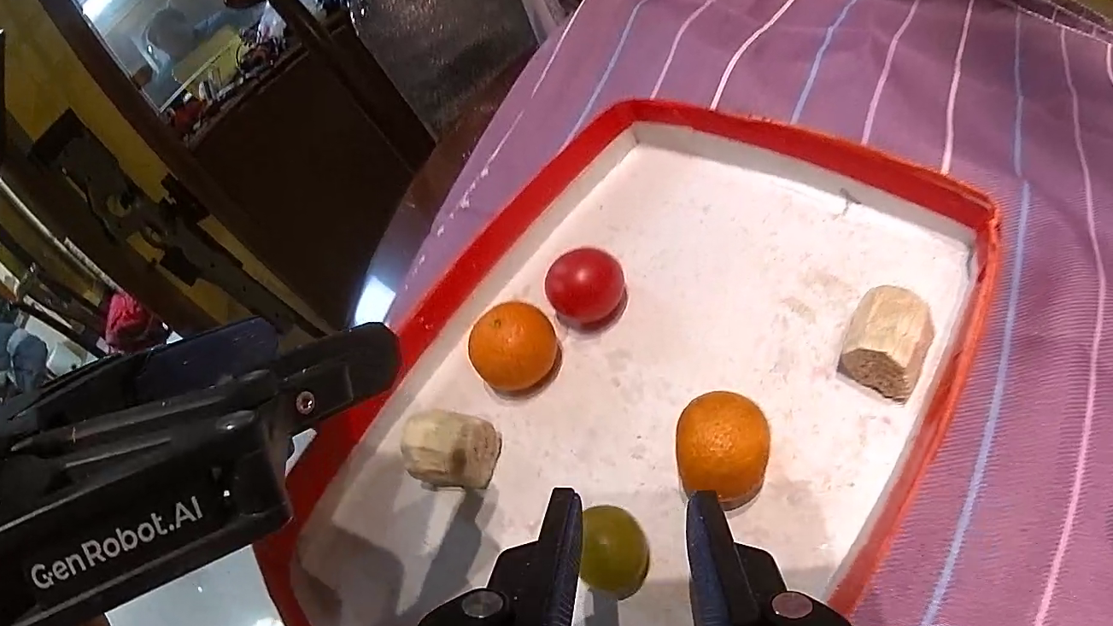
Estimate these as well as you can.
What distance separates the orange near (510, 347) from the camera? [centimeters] around 19.7 cm
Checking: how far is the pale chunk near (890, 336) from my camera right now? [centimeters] around 15.5 cm
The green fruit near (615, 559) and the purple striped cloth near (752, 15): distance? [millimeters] around 328 mm
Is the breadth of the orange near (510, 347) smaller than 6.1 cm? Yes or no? yes
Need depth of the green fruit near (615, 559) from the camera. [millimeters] around 153 mm
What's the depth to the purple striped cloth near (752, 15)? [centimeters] around 28.1 cm
